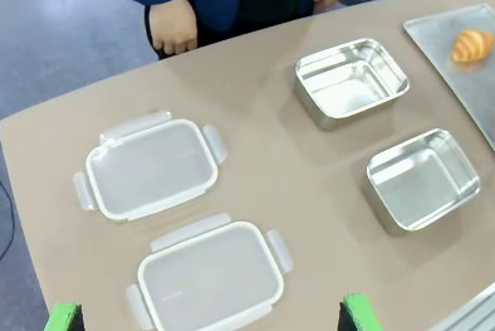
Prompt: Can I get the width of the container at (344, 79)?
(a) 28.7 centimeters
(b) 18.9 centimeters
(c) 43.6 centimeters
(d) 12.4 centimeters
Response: (d)

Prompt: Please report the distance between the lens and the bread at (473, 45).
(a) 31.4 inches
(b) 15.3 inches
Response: (a)

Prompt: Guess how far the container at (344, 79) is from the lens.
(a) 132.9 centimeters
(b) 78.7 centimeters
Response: (b)

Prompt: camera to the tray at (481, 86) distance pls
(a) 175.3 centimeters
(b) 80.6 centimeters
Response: (b)

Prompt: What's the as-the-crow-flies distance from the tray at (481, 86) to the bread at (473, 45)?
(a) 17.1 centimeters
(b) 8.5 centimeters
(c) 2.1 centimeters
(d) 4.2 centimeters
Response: (b)

